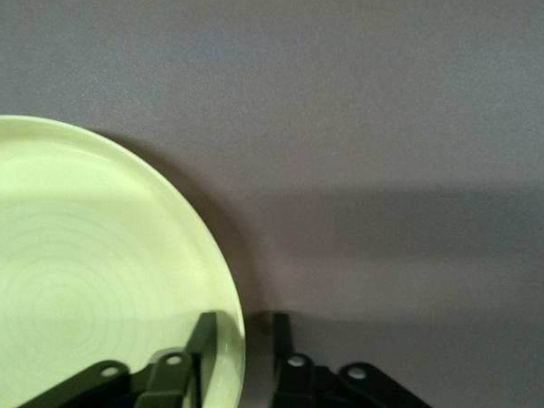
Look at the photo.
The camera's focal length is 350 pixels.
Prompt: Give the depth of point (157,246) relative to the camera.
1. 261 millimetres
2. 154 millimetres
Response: 2. 154 millimetres

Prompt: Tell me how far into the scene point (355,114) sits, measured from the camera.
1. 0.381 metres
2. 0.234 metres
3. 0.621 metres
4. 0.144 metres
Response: 4. 0.144 metres

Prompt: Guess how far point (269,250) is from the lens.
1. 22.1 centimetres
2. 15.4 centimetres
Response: 2. 15.4 centimetres

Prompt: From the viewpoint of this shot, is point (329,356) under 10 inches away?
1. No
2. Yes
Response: 2. Yes

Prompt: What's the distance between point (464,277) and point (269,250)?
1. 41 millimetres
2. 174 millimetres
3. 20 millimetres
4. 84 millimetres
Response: 4. 84 millimetres

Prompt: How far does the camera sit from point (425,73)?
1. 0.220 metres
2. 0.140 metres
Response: 2. 0.140 metres

